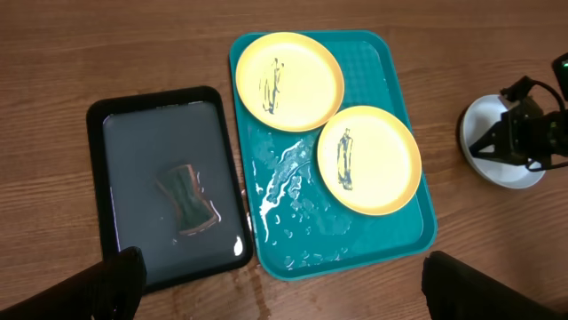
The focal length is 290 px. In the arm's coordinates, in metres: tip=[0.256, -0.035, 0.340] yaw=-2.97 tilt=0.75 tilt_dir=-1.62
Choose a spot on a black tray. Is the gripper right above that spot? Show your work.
Black tray: at (143, 143)
Going straight down, the gripper lands at: (238, 244)
Gap right in the picture ≈ -0.148 m
Gap up in the picture ≈ 0.145 m
Picture right, in the arm's axes = (cos(yaw), sin(yaw)) = (cos(-2.97), sin(-2.97)) = (-0.985, -0.171)
Picture up, in the arm's axes = (-sin(yaw), cos(yaw)) = (0.171, -0.985)
Move = gap right · picture right + gap up · picture up = -0.148 · (-0.985, -0.171) + 0.145 · (0.171, -0.985) = (0.171, -0.118) m
Goal = tip + move = (0.256, -0.035) + (0.171, -0.118) = (0.427, -0.153) m
Length of the move = √(0.171² + (-0.118)²) = 0.208 m
Lined up (within 0.02 m)? 0.208 ≥ 0.02, so no
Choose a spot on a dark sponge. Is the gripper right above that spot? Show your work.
Dark sponge: at (188, 200)
Going straight down, the gripper lands at: (238, 244)
Gap right in the picture ≈ -0.075 m
Gap up in the picture ≈ 0.063 m
Picture right, in the arm's axes = (cos(yaw), sin(yaw)) = (cos(-2.97), sin(-2.97)) = (-0.985, -0.171)
Picture up, in the arm's axes = (-sin(yaw), cos(yaw)) = (0.171, -0.985)
Move = gap right · picture right + gap up · picture up = -0.075 · (-0.985, -0.171) + 0.063 · (0.171, -0.985) = (0.085, -0.049) m
Goal = tip + move = (0.256, -0.035) + (0.085, -0.049) = (0.341, -0.084) m
Length of the move = √(0.085² + (-0.049)²) = 0.098 m
Lined up (within 0.02 m)? 0.098 ≥ 0.02, so no
